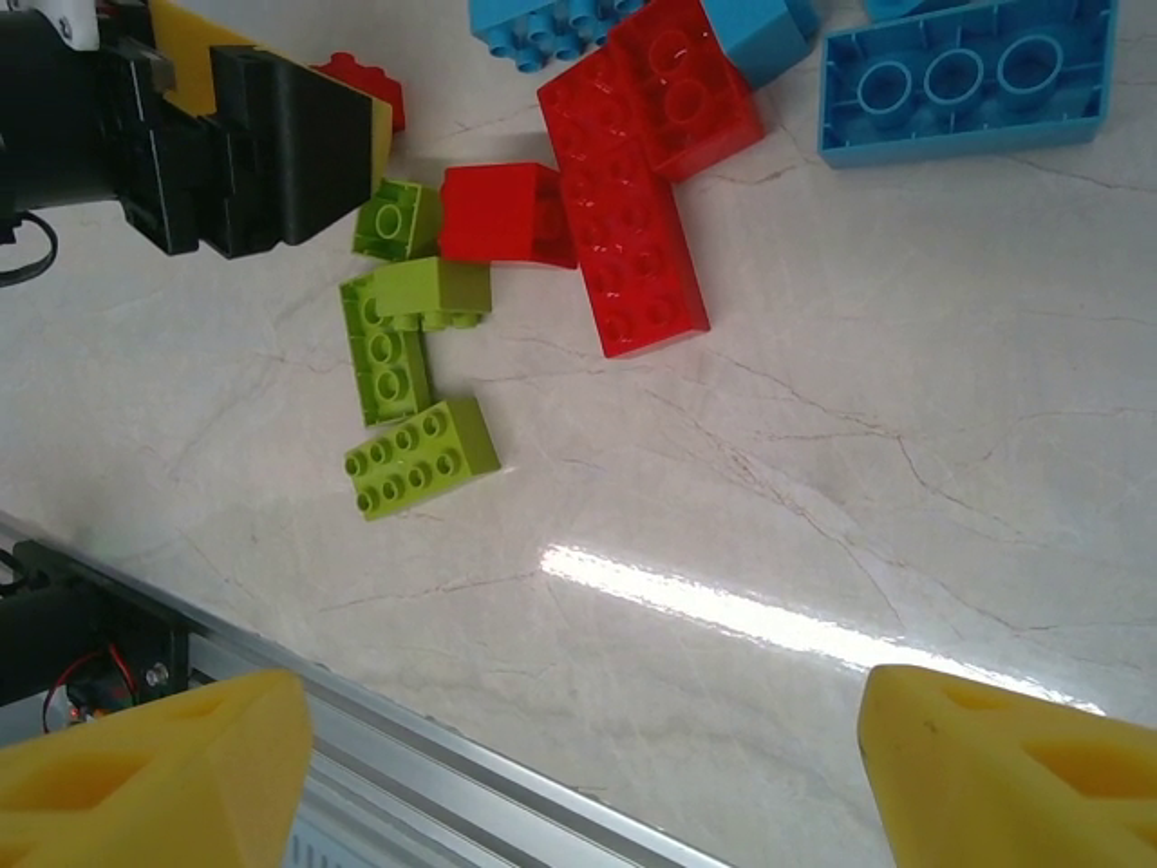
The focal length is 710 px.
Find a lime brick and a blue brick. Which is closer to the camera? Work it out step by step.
Lime brick: at (440, 447), depth: about 27.7 cm
Blue brick: at (765, 35), depth: about 19.3 cm
Comparison: 19.3 < 27.7
Answer: blue brick
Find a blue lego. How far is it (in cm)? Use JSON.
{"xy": [1015, 73], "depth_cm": 17.3}
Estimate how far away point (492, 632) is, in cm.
29.7
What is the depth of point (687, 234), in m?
0.238
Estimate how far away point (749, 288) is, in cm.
22.9
